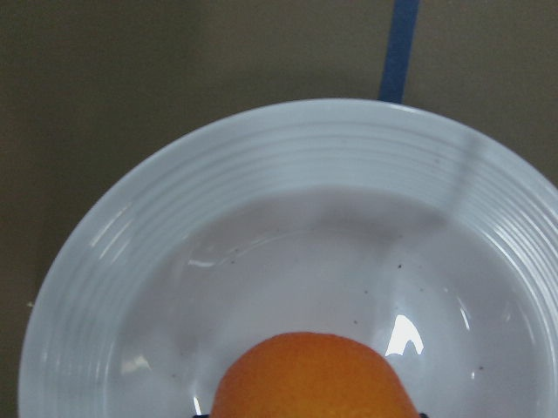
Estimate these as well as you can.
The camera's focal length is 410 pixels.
Seen from the camera, which is farther off, the spot at 522,165 or the spot at 351,303?
a: the spot at 522,165
b: the spot at 351,303
-> b
Camera distance of the spot at 185,140?
a: 63.6 centimeters
b: 13.0 centimeters
c: 37.4 centimeters
d: 22.0 centimeters
-> b
How far from the spot at 46,338 is the spot at 522,165?
a: 26.0 centimeters
b: 39.9 centimeters
c: 11.0 centimeters
d: 16.9 centimeters
-> d
